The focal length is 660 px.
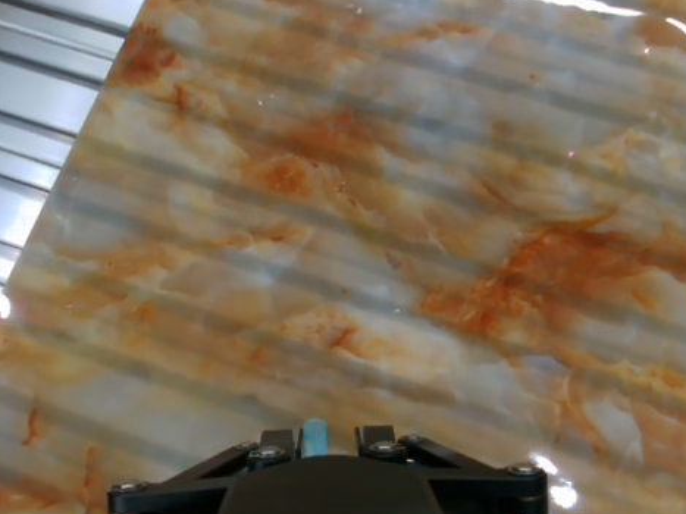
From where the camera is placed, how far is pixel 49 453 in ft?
1.23

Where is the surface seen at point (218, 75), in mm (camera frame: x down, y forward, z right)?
(-118, 432, -81)

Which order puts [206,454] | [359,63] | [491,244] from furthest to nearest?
[359,63], [491,244], [206,454]

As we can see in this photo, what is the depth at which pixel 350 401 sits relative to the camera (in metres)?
0.38

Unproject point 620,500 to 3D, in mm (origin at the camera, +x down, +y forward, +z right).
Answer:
(131, 360, 150)

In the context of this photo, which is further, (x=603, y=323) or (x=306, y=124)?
(x=306, y=124)

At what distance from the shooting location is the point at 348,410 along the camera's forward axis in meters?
0.38

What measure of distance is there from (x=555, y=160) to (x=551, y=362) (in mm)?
123

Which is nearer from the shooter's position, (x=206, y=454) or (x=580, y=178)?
(x=206, y=454)

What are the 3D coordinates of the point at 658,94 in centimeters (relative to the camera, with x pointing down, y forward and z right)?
(-10.1, 41.9, 19.6)

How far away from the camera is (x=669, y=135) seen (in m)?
0.41

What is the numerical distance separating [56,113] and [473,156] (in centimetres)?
26.8

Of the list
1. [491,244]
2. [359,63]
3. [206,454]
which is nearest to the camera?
[206,454]

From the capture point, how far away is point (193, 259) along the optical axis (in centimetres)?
40.1

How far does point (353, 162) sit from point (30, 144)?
207mm

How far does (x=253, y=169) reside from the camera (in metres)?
0.41

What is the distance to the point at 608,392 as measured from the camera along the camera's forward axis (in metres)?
0.37

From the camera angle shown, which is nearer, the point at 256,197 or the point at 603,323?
the point at 603,323

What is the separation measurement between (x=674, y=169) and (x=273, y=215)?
9.62 inches

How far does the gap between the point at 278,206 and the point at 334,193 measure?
35 millimetres

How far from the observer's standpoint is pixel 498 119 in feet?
1.37

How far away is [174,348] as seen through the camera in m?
0.39

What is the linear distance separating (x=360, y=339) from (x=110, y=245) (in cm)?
16.3
